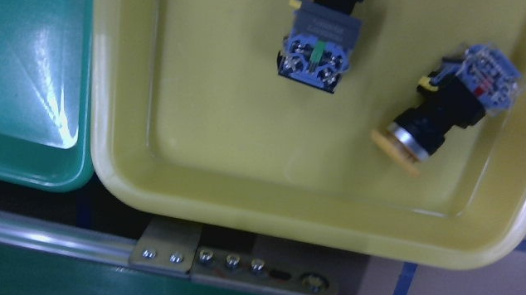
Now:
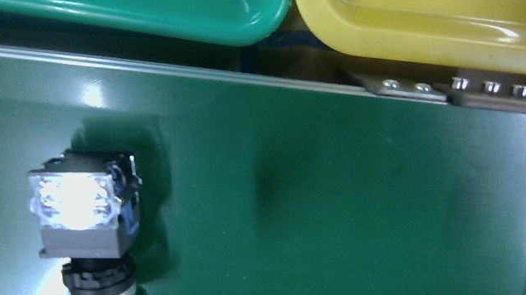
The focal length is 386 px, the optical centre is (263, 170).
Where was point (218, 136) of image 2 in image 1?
[8, 281]
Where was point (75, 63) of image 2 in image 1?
out of view
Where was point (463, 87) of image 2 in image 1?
[206, 259]
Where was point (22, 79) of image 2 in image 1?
out of view
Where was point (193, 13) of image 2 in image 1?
[22, 164]
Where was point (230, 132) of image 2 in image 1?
[17, 279]
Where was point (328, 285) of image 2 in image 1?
out of view
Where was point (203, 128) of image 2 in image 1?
out of view
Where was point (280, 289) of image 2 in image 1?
out of view
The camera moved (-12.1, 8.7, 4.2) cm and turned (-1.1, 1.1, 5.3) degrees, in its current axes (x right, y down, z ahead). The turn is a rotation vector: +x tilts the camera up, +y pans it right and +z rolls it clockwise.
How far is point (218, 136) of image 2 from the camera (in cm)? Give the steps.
Match in image 1: (8, 281)
Lens distortion: small
With the camera's turn undone = (8, 281) rotated by (1.1, -1.1, -5.3) degrees = (10, 298)
Shift in x = 10 - 218 = -208 px
Pixels from centre = 10 - 263 = -253 px
Depth = (focal length * move right - pixels from centre * move ahead) / shift = (386 * (-12.1) - (-253) * 4.2) / (-208) = (-4670.6 - (-1062.6)) / (-208) = -3608 / (-208) = 17.3 cm
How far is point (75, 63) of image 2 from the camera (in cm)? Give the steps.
Match in image 1: out of view, so can't triangulate
Estimated depth ≈ 16.0 cm
